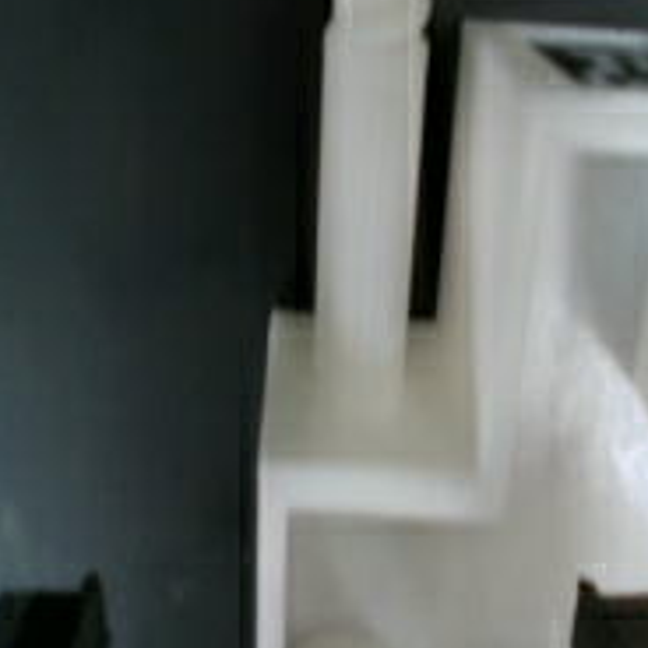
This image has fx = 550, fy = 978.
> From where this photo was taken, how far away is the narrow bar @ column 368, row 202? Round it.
about 0.08 metres
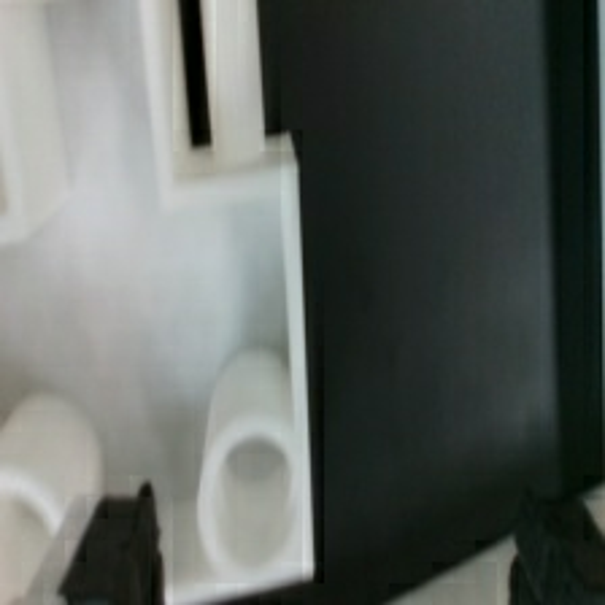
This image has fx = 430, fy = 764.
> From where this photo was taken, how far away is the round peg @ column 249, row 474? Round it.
about 0.15 metres
